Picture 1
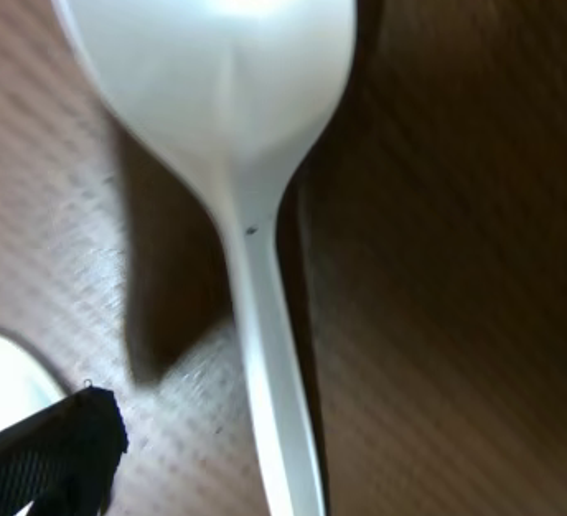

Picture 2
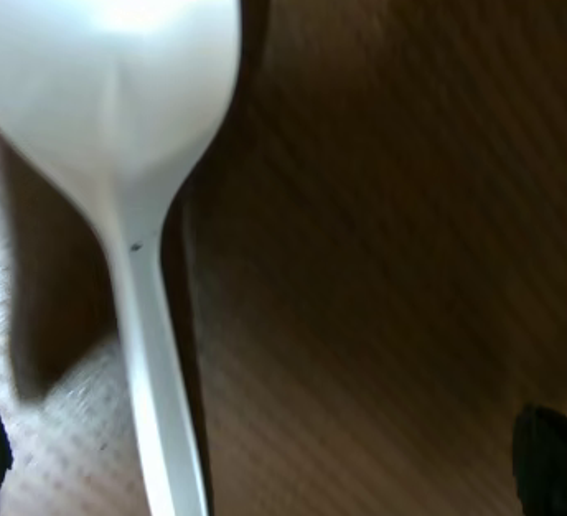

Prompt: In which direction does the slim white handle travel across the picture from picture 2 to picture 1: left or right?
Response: right

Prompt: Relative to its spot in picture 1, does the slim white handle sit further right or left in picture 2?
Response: left

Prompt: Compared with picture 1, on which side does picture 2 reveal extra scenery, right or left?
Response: right

